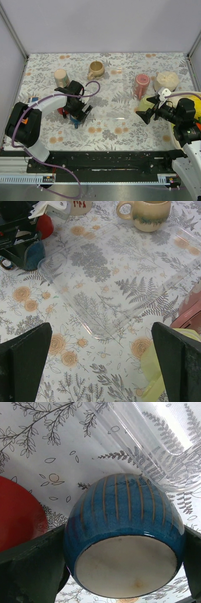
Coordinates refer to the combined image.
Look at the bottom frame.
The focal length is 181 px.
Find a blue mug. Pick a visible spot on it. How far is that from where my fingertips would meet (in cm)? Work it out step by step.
Where the fingertips would meet: at (123, 527), depth ≈ 14.9 cm
Blue mug: at (125, 511), depth ≈ 10.2 cm
Ahead = object depth − fingertip depth = 10.2 − 14.9 = -4.7 cm
Right of the fingertips ≈ 0.2 cm
Down from the fingertips ≈ -1.5 cm
Distance = √(ahead² + right² + down²) = √((-4.7)² + 0.2² + (-1.5)²) = 4.9 cm
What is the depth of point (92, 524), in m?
0.102
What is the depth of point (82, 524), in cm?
10.5
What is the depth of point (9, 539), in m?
0.110
